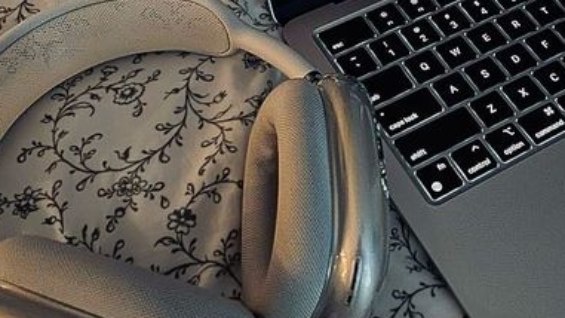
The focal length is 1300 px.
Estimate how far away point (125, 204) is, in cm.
52.8
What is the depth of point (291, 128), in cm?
46.7
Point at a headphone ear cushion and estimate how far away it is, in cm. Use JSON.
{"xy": [128, 297], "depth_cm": 41.2}
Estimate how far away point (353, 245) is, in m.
0.440
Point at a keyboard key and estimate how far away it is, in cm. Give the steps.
Position in the image: (436, 137)
Edge pixels: (399, 153), (475, 119)
Apparent size = √((475 - 399)² + (153 - 119)²) = 83 px
Actual size ≈ 3.4 cm
Distance from the camera = focal length × actual size / apparent size = 1300 × 3.4 / 83 = 53.3 cm
